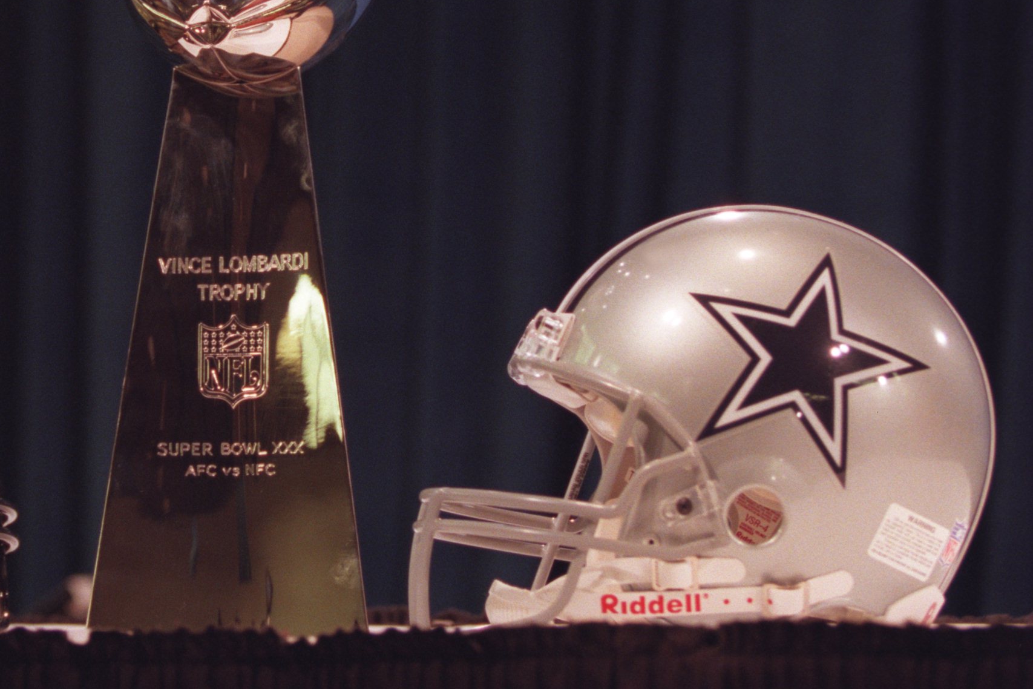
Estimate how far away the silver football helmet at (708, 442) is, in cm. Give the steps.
Edges: (421, 493), (988, 493)
Real size ≈ 35.0 cm
Apparent size = 988 - 421 = 567 px
Focal length ≈ 8120 px
Distance = focal length × real size / apparent size = 8120 × 35.0 / 567 = 501.2 cm
